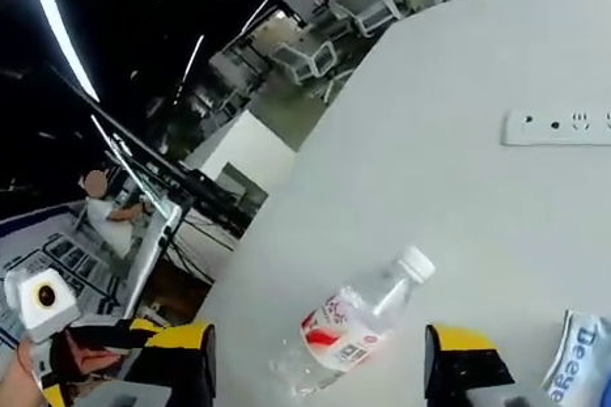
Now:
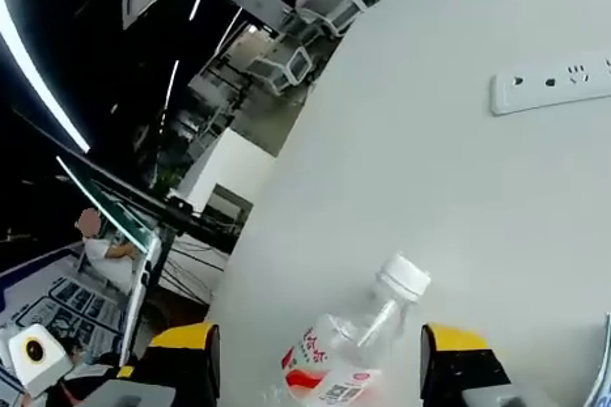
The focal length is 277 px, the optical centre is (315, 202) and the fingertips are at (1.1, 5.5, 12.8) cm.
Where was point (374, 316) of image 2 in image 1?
[387, 291]
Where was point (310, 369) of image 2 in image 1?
[330, 329]
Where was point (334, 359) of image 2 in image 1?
[352, 321]
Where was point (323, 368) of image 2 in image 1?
[342, 328]
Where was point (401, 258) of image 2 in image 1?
[414, 249]
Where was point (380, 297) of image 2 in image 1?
[394, 277]
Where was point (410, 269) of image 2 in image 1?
[421, 259]
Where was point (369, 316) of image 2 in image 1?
[382, 292]
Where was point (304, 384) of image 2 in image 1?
[323, 341]
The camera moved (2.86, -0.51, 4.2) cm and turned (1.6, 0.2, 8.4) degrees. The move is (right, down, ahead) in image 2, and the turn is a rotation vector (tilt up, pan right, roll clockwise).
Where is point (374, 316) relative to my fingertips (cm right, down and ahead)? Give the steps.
Same point in image 1: (387, 291)
Lens distortion: too large to triangulate
Depth ≈ 15.3 cm
Right of the camera ≈ 3.5 cm
Down from the camera ≈ 6.8 cm
Offset = (right, down, depth) − fingertips = (3.5, 6.8, 15.3) − (1.1, 5.5, 12.8) = (2.4, 1.3, 2.5) cm
Between the fingers? no
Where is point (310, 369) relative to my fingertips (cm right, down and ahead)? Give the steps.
Same point in image 1: (330, 329)
Lens distortion: too large to triangulate
Depth ≈ 14.9 cm
Right of the camera ≈ -0.3 cm
Down from the camera ≈ 10.4 cm
Offset = (right, down, depth) − fingertips = (-0.3, 10.4, 14.9) − (1.1, 5.5, 12.8) = (-1.4, 4.9, 2.1) cm
Between the fingers? no
